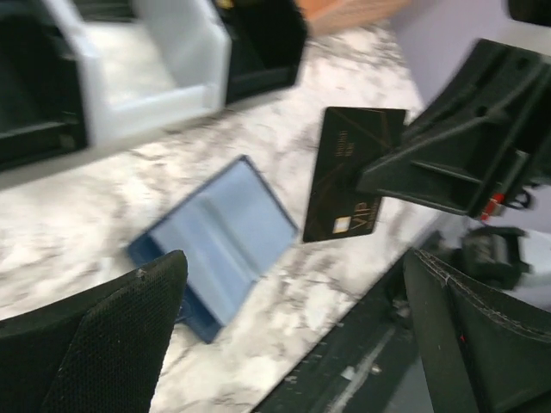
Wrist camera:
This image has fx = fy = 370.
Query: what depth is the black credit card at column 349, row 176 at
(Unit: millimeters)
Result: 213mm
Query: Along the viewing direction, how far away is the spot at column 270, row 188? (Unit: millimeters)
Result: 395mm
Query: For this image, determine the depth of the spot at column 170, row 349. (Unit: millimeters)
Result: 300mm
